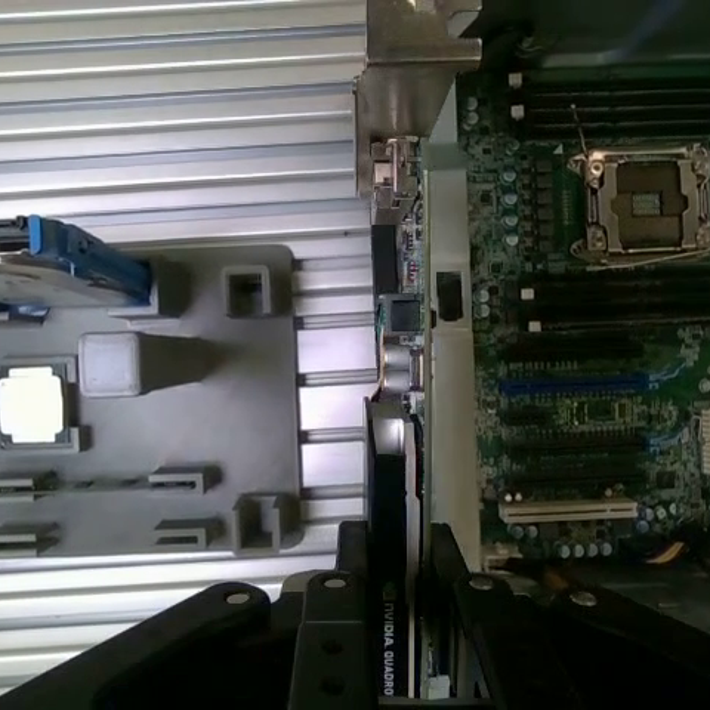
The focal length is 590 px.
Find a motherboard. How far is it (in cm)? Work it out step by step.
Location: (647, 203)
Edge pixels: (641, 68), (655, 549)
Span in the image = √((655 - 641)² + (549 - 68)²) = 481 px
Actual span ≈ 31.0 cm
Distance from the camera = focal length · actual span / span in the image = 590 · 31.0 / 481 = 38.0 cm
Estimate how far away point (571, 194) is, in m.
0.378
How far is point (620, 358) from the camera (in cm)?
38.1
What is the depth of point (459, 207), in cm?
23.0
